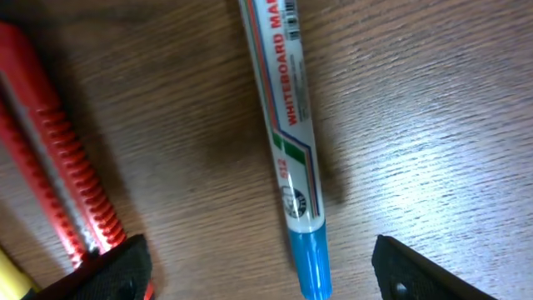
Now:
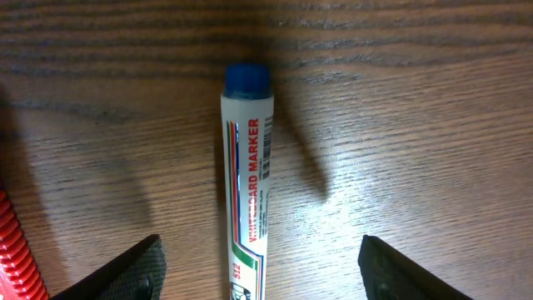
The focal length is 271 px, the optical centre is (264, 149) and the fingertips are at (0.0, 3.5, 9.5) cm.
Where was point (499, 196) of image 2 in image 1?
out of view
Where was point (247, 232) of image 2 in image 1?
[285, 113]
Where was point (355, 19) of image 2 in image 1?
out of view
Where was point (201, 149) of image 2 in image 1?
[225, 36]
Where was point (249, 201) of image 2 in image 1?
[279, 69]
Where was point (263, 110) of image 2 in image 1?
out of view
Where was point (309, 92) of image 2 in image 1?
out of view
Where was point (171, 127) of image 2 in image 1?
[191, 17]
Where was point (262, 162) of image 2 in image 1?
[286, 16]
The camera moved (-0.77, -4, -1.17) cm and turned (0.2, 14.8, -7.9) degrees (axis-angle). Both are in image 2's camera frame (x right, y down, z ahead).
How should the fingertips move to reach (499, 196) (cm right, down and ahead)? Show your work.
Match in image 1: out of view, so can't triangulate
Depth ≈ 12.4 cm
Right of the camera ≈ 10.9 cm
Down from the camera ≈ 2.2 cm
From the fingertips = (right, down, depth) − fingertips = (10.9, 2.2, 12.4) − (0.0, 3.5, 9.5) = (10.9, -1.3, 2.9) cm
If I closed now, would that point be between the fingertips? no
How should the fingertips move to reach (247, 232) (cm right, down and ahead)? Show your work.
Match in image 1: (285, 113)
Lens distortion: small
Without the rotation = (285, 113) rotated by (-0.2, -14.8, 7.9) degrees = (219, 112)
Shift in y = 112 − 232 = -120 px
Pixels from centre = 112 − 149 = -37 px
Depth = (focal length × move down − pixels from centre × move ahead) / shift = (271 × (-4) − (-37) × (-1.17)) / (-120) = (-1084 − 43.29) / (-120) = -1127.29 / (-120) = 9.4 cm
Right of the camera = (x − centre x) × depth / focal length = (247 − 264) × 9.4 / 271 = -0.6 cm
Down from the camera = (y − centre y) × depth / focal length = (232 − 149) × 9.4 / 271 = 2.9 cm
From the fingertips = (right, down, depth) − fingertips = (-0.6, 2.9, 9.4) − (0.0, 3.5, 9.5) = (-0.6, -0.6, -0.1) cm
If I closed now, would that point be between the fingertips? yes
